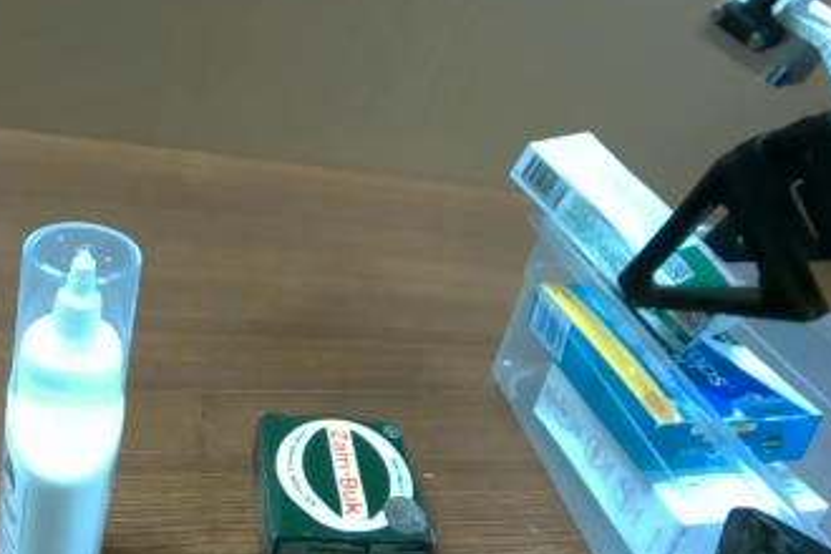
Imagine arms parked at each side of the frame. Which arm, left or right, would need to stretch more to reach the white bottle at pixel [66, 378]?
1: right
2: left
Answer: 1
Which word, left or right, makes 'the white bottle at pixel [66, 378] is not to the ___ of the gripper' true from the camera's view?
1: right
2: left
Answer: 1
